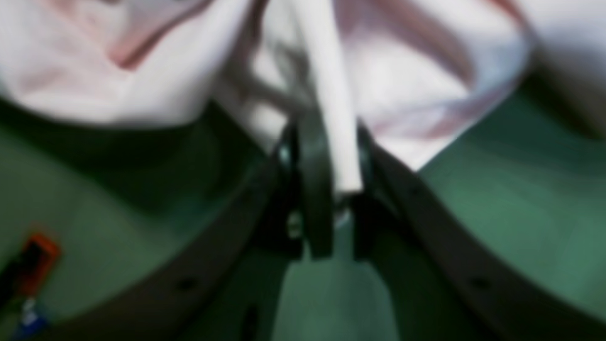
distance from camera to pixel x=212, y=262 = 2.6 inches
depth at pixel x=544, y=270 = 5.8 inches
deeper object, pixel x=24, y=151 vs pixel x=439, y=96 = Pixel x=24, y=151
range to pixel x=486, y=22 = 4.7 inches
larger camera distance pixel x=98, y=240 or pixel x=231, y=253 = Pixel x=98, y=240
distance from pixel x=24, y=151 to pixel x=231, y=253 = 7.5 inches
